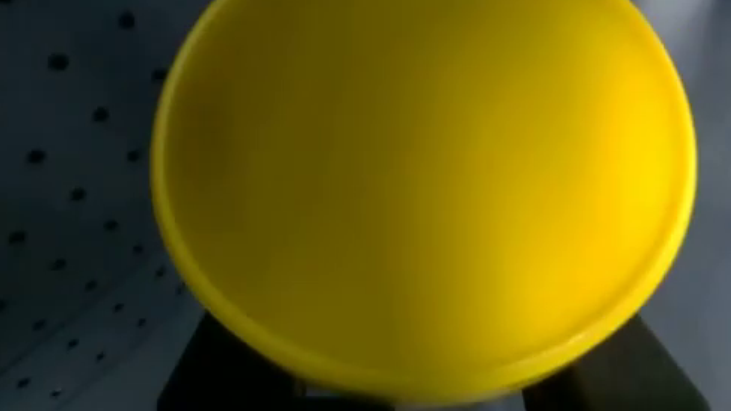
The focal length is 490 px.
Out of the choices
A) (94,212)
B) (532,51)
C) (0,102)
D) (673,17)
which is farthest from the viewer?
(673,17)

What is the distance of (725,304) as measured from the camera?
246 mm

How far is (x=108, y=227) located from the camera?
0.230 meters

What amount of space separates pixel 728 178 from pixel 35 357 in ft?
1.281

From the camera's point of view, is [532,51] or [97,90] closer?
[532,51]

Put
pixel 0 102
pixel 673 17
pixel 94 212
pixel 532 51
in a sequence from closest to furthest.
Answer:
1. pixel 532 51
2. pixel 0 102
3. pixel 94 212
4. pixel 673 17

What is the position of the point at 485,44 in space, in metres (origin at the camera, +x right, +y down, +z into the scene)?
(0.017, -0.023, 0.070)

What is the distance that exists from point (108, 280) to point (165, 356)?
55 mm

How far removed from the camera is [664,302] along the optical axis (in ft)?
0.821

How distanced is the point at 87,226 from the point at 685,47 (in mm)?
402

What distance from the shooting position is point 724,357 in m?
0.233

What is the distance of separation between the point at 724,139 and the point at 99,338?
0.384m

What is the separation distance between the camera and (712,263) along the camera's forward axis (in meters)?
0.259

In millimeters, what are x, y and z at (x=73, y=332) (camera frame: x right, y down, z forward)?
(-147, 64, 247)

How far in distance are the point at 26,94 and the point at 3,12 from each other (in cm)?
3.0

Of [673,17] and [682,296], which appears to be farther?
[673,17]

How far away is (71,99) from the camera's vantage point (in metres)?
0.185

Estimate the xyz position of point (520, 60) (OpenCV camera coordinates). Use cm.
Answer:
(2.2, -2.1, 6.9)

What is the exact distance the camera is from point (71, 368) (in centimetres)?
25.6

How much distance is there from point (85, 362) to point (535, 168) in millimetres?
274

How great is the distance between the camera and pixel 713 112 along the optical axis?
0.314 metres

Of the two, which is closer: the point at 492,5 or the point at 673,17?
the point at 492,5

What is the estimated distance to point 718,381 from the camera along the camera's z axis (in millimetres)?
227
